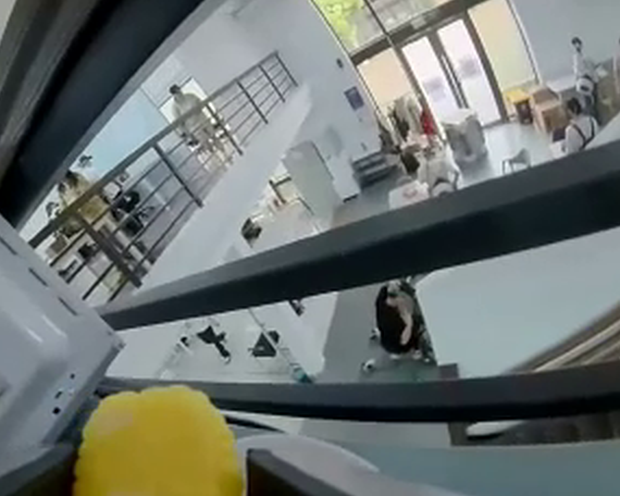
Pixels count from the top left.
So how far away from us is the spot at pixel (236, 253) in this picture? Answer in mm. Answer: Approximately 3406mm
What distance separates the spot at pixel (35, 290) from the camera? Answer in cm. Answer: Approximately 19.8cm
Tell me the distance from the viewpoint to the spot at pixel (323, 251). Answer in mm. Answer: Approximately 215mm
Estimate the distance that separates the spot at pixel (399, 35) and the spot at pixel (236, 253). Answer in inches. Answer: Approximately 223.6in
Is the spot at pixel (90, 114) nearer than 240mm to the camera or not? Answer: Yep
